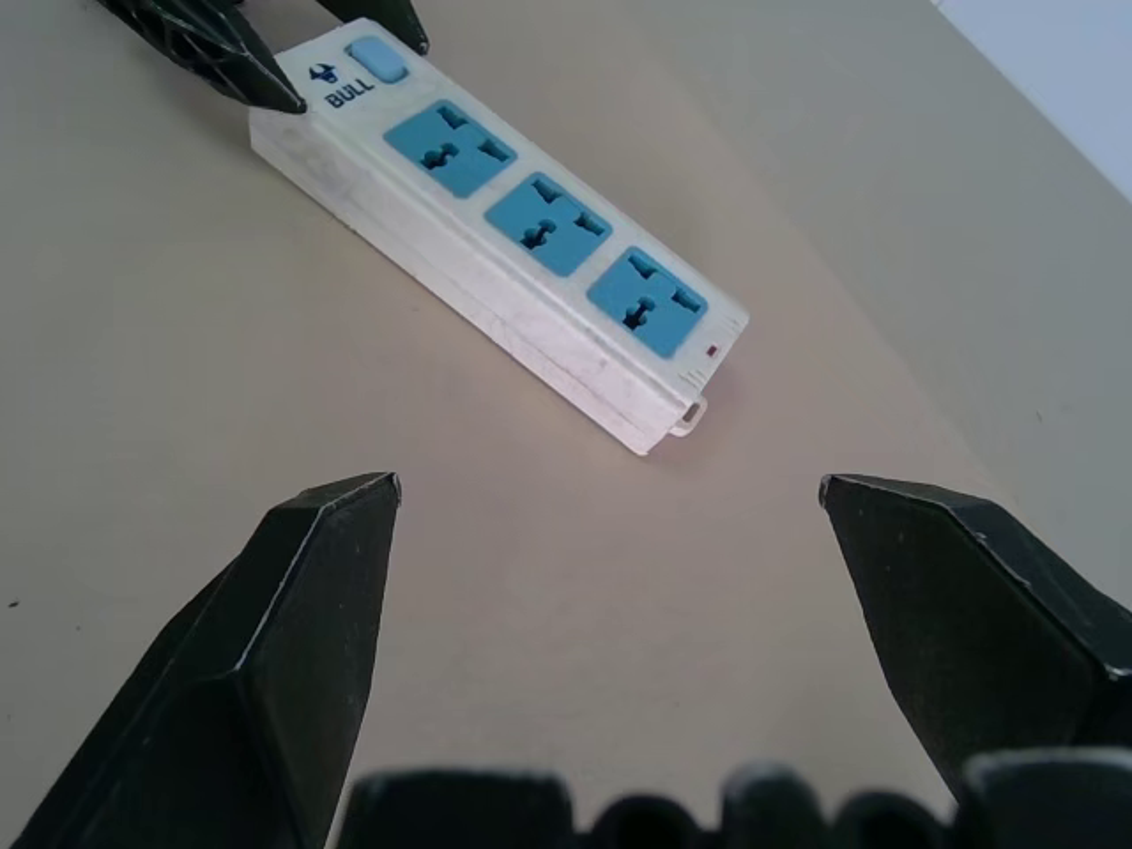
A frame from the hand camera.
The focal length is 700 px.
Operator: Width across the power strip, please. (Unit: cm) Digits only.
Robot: 6.4
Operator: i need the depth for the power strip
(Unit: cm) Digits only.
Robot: 22.5
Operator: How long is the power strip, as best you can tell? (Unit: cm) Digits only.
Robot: 17.4
